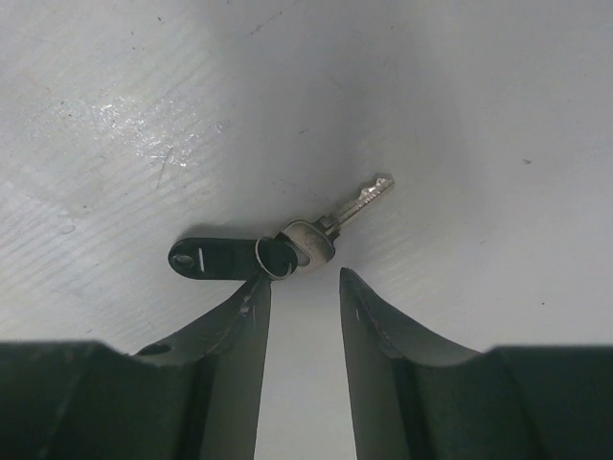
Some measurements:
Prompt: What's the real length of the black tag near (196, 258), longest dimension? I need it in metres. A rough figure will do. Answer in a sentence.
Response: It's about 0.05 m long.

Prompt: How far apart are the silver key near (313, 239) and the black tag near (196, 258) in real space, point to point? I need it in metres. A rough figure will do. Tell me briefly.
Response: approx 0.04 m

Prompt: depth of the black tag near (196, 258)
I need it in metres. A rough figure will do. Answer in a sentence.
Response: It's roughly 0.14 m from the lens.

